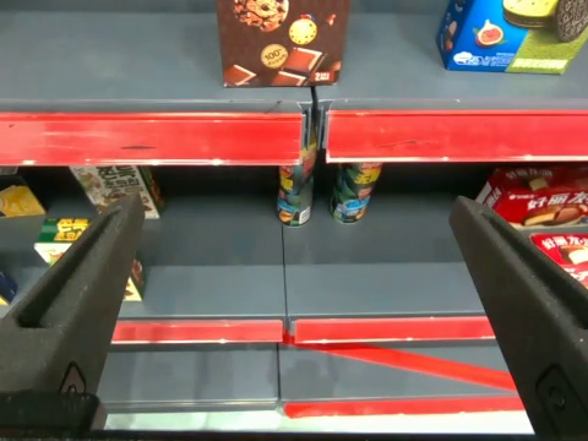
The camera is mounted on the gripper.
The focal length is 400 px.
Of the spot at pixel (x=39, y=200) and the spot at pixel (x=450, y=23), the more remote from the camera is the spot at pixel (x=39, y=200).
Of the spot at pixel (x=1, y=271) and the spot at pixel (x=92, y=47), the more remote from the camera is the spot at pixel (x=1, y=271).
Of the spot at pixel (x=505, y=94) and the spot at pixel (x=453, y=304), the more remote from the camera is the spot at pixel (x=453, y=304).
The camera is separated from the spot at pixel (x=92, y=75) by 31.1 centimeters.
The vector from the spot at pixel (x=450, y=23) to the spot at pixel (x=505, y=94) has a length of 7.4 centimeters.
